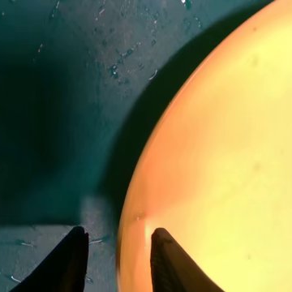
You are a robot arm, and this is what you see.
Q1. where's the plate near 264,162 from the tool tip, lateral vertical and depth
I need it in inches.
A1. Right 2.5 inches; up 0.7 inches; forward 1.1 inches

